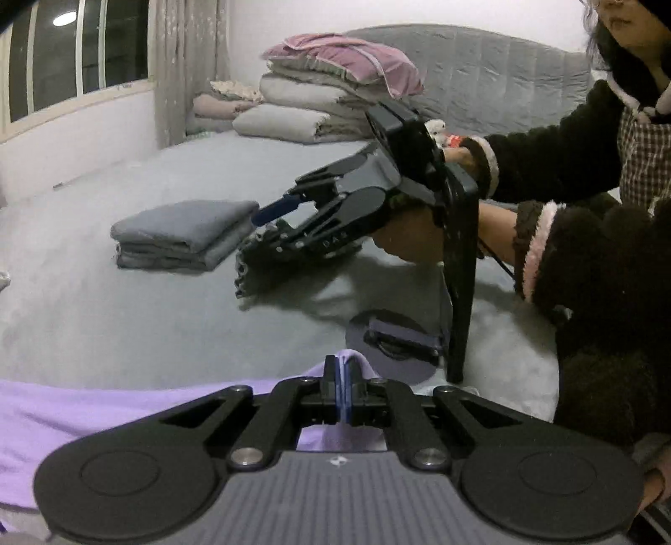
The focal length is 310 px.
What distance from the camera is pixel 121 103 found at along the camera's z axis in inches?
69.39

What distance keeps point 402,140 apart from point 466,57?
1.54 metres

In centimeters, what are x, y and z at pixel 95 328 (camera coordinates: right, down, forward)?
(-33.0, 5.1, 33.0)

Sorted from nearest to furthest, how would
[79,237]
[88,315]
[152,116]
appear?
1. [88,315]
2. [79,237]
3. [152,116]

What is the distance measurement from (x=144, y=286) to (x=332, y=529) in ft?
1.62

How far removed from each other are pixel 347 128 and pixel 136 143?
80.27 inches

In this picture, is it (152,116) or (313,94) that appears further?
(152,116)

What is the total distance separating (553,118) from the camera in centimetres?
104.3

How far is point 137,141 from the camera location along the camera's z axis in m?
2.04

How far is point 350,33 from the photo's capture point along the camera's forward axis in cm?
147.9

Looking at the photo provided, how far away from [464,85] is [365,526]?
5.765 feet

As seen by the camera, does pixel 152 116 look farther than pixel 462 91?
Yes

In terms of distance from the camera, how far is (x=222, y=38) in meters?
2.08

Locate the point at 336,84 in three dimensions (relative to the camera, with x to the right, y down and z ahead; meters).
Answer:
(-0.002, -0.838, 1.068)

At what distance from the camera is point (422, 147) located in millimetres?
264

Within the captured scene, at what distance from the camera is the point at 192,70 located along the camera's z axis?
2034 millimetres

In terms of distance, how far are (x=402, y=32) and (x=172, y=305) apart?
186.7 cm

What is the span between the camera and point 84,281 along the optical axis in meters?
0.43

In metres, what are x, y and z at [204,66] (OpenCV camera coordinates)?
(-1.209, -2.047, 2.107)

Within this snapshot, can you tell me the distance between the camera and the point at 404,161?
272mm

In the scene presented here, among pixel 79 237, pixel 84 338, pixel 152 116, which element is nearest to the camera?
pixel 84 338

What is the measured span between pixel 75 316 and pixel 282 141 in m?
1.18

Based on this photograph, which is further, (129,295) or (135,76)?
(135,76)
